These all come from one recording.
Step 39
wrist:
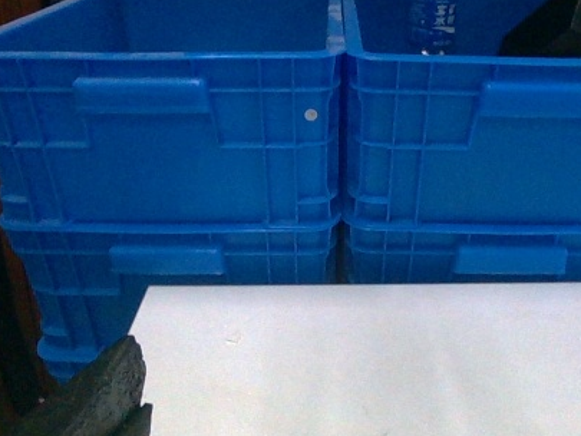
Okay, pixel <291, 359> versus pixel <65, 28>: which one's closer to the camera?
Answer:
pixel <291, 359>
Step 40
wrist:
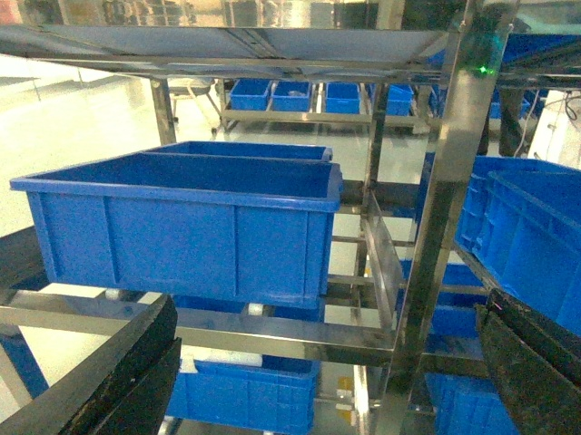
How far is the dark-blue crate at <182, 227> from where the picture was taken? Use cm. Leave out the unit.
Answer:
51.0
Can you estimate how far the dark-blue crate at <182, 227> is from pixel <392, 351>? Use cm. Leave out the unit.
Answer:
32.7
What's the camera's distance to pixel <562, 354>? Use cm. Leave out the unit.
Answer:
7.4
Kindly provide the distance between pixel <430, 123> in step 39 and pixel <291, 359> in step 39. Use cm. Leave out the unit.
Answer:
22.1
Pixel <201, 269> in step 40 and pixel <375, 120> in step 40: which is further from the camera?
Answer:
pixel <375, 120> in step 40
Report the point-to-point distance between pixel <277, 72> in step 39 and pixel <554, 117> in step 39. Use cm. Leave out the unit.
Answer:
22.1
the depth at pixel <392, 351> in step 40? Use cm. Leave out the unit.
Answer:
46.9
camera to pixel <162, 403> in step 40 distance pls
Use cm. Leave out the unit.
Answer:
8.9
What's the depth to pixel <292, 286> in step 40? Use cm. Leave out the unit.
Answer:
52.1
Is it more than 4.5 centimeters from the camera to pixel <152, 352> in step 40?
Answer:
yes
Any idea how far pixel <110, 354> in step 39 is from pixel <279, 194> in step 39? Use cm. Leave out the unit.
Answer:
41.2
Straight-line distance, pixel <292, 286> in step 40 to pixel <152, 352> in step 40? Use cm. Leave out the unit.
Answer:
44.1
